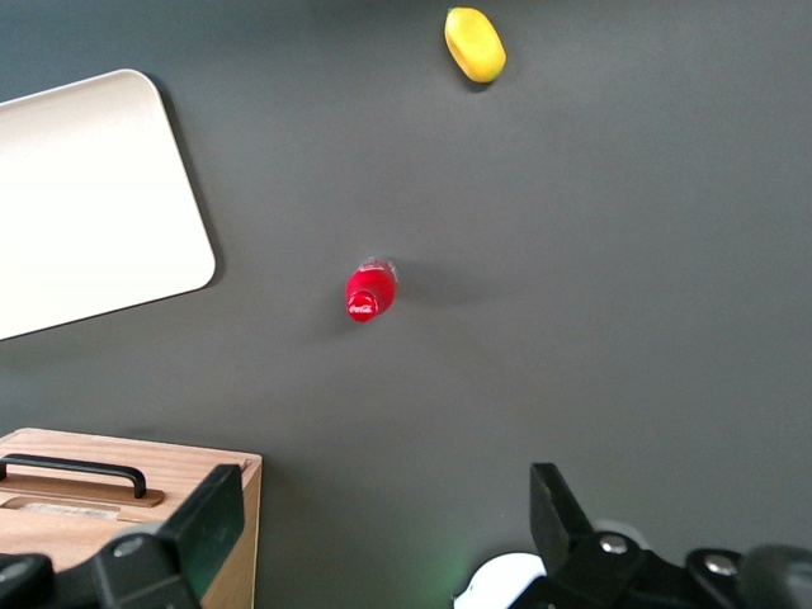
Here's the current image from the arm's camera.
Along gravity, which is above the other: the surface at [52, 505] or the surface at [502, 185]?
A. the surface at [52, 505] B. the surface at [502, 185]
A.
